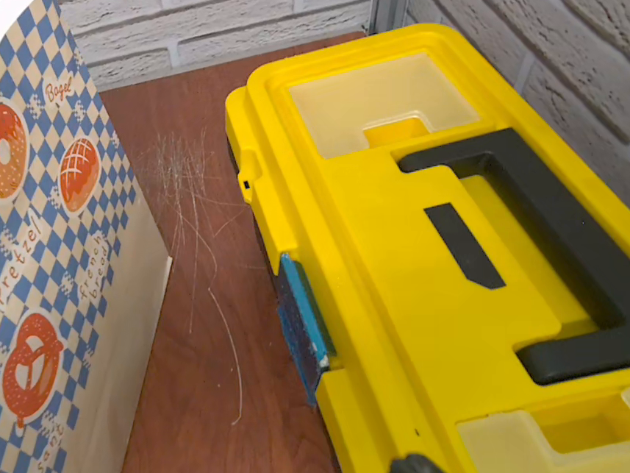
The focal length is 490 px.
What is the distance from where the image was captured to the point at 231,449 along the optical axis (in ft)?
1.24

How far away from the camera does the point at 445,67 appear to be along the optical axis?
359 millimetres

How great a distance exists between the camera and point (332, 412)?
0.25m

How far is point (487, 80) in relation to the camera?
346mm

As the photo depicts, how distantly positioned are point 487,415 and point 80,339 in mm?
216

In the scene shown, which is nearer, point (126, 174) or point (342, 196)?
point (342, 196)

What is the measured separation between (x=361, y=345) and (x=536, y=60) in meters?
0.35

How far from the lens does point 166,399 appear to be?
1.292ft

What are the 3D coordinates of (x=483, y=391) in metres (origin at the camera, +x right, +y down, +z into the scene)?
(0.062, 0.058, 0.236)

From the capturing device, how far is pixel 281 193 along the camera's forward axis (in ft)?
1.01

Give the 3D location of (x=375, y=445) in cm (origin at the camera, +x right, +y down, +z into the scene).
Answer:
(2.2, 8.4, 23.9)

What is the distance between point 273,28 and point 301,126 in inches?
15.91

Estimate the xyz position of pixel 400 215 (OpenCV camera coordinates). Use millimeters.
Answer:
(39, -11, 284)

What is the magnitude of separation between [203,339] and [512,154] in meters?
0.26

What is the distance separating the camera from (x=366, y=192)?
291mm

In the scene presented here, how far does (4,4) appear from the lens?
230 millimetres

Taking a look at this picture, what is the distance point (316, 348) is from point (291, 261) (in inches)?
1.93

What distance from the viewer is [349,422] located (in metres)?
0.25

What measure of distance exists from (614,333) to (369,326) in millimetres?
96

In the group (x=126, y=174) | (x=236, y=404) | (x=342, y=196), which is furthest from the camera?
(x=236, y=404)

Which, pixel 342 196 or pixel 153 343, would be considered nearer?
pixel 342 196

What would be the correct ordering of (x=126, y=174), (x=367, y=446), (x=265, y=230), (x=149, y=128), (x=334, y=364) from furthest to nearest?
(x=149, y=128)
(x=126, y=174)
(x=265, y=230)
(x=334, y=364)
(x=367, y=446)

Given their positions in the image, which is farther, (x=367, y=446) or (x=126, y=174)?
(x=126, y=174)
